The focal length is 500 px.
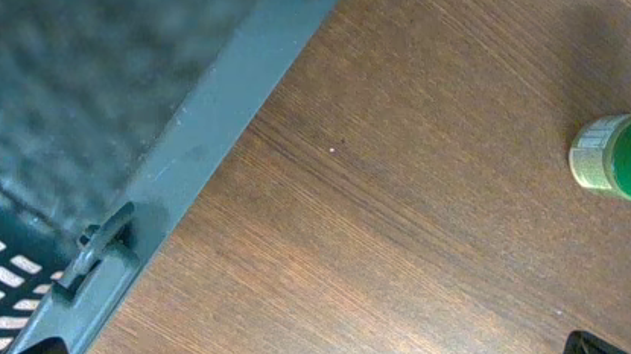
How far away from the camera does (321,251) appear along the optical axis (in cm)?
41.3

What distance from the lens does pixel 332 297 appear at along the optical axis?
0.416m

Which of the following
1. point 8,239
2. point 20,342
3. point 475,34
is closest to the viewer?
point 20,342

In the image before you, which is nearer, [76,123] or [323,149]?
[76,123]

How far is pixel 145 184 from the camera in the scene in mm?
231

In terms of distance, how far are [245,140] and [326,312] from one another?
15.9 cm

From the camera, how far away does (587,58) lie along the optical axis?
1.358ft

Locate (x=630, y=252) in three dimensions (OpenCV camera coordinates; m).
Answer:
(0.278, 0.067, 0.428)

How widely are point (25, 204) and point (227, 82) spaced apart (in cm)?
23.3

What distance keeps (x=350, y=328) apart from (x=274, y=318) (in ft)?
0.215

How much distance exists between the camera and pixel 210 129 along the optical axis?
0.228 meters

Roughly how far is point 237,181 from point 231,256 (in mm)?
62

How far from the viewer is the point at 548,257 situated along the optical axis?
1.392 ft

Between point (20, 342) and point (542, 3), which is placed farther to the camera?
point (542, 3)

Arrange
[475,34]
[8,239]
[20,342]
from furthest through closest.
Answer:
[475,34] → [8,239] → [20,342]

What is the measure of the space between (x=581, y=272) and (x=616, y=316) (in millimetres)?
54

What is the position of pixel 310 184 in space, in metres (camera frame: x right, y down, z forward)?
(-0.004, 0.006, 0.408)

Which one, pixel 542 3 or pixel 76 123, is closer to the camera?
pixel 76 123

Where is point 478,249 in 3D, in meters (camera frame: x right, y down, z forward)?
(0.140, 0.063, 0.420)

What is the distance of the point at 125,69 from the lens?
0.363 metres

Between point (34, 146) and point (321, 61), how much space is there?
0.744ft

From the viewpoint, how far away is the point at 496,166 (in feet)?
1.365

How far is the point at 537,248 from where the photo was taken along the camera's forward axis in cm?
42.3
